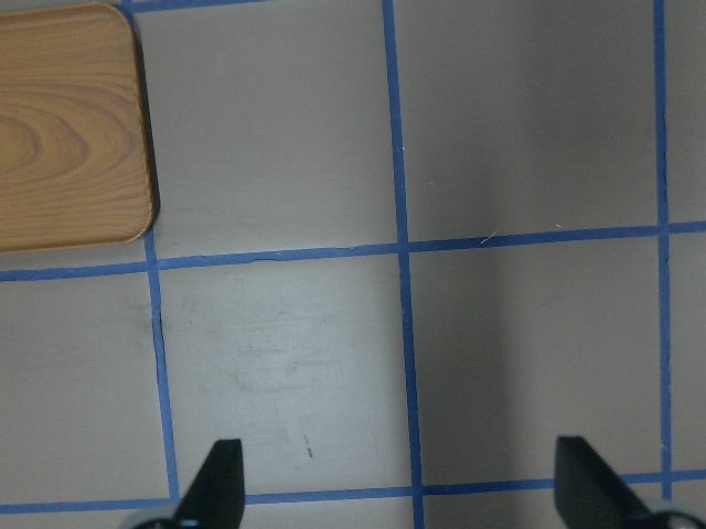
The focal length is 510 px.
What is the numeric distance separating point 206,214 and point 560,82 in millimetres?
351

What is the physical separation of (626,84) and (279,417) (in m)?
0.452

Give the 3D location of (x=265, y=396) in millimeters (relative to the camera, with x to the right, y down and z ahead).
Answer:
(-91, 130, 499)

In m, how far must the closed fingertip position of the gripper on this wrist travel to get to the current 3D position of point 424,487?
0.382

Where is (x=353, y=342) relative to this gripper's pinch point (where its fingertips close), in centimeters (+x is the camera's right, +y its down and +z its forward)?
(-1.6, 1.7, 33.2)

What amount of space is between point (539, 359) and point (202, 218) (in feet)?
1.147

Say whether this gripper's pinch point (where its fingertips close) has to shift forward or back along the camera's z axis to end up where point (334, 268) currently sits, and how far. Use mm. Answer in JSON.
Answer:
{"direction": "forward", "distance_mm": 327}

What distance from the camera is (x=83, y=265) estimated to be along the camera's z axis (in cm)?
49.4

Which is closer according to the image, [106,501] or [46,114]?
[46,114]

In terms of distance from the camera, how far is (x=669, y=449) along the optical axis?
1.612 ft

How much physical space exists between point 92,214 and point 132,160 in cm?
6.6

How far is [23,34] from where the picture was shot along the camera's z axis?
475 mm

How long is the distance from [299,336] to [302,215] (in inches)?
4.61

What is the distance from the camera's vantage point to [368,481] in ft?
1.650

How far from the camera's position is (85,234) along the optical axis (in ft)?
1.605

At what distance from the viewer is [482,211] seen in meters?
0.478

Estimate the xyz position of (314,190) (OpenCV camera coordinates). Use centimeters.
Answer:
(-4.1, -7.0, 48.2)

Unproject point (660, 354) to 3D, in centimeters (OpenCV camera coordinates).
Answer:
(28.7, 8.6, 48.4)

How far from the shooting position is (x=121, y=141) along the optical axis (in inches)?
18.93

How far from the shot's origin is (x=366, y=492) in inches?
19.85

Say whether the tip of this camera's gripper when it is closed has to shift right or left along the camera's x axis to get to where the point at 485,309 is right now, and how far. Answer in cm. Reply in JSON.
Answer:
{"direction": "right", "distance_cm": 11.0}

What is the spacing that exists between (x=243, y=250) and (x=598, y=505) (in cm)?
41.1

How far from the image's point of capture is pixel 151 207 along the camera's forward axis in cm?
47.9

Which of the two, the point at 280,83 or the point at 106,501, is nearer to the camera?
the point at 280,83
